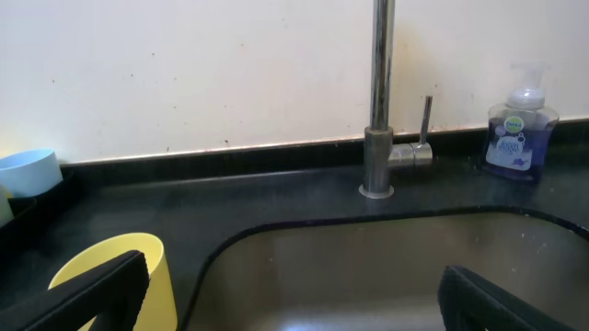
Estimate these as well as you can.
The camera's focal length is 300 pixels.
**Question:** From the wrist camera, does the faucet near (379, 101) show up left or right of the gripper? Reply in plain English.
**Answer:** To line up with the faucet near (379, 101), the gripper must shift right.

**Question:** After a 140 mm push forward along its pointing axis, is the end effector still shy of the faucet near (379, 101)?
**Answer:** Yes

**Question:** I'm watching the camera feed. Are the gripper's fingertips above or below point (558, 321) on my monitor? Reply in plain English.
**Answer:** In the photo, the gripper's fingertips are above point (558, 321).

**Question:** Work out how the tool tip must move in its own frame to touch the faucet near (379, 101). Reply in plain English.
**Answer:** Using the gripper's own axes, the move from the fingertips to the faucet near (379, 101) is 101 mm to the right, 27 mm down and 299 mm forward.

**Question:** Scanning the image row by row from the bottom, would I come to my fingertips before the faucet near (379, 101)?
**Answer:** Yes.

